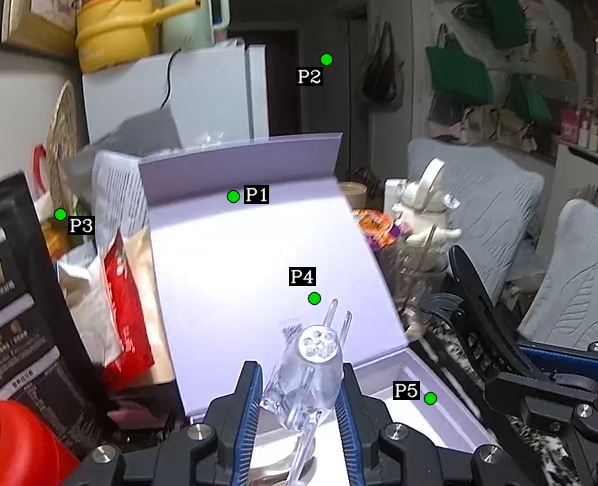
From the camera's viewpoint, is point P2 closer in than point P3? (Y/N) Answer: N
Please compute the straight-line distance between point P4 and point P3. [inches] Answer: 14.9
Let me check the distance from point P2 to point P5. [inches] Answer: 135.8
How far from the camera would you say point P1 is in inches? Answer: 13.6
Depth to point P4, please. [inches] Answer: 11.9
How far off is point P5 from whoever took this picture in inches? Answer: 10.3
